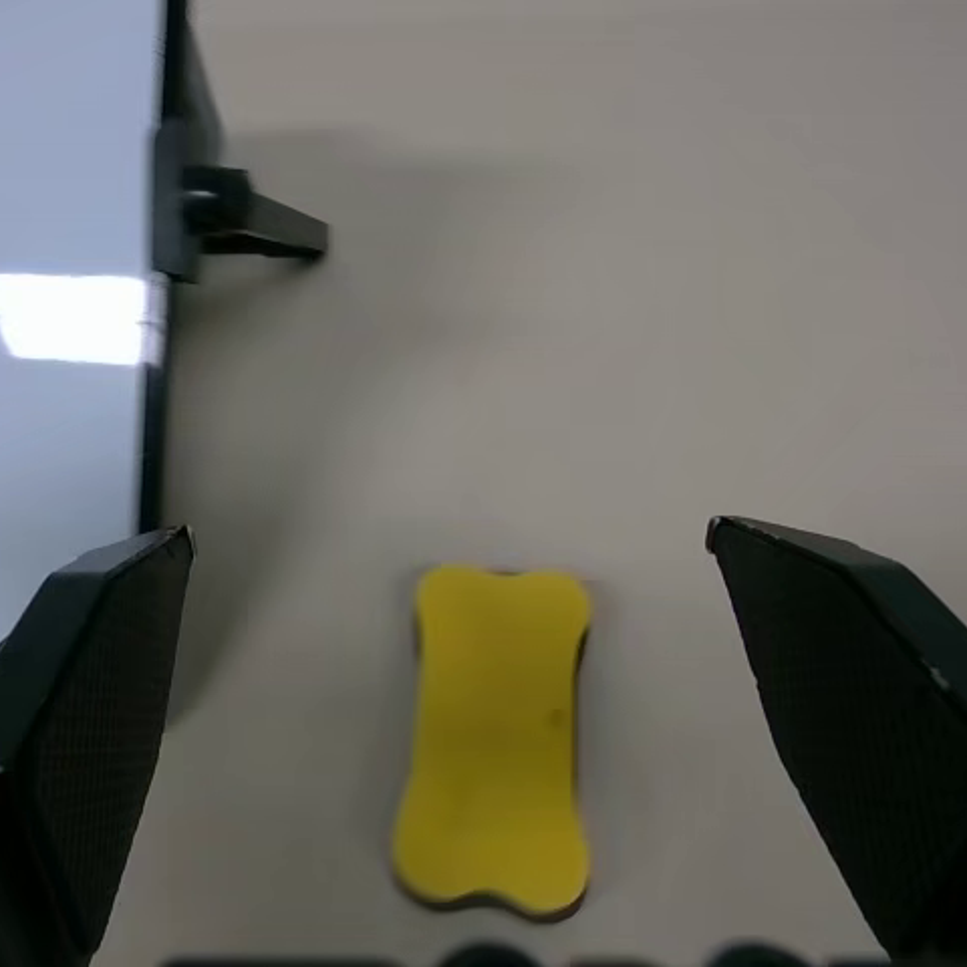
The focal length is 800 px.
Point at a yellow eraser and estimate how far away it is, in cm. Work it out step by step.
Position in the image: (500, 734)
Edge pixels: (487, 904), (507, 572)
Span in the image = √((507 − 487)² + (904 − 572)²) = 333 px
True span ≈ 7.1 cm
Depth = focal length × true span / span in the image = 800 × 7.1 / 333 = 17.1 cm
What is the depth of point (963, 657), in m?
0.066
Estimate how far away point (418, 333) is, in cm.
21.8
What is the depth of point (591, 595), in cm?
19.2
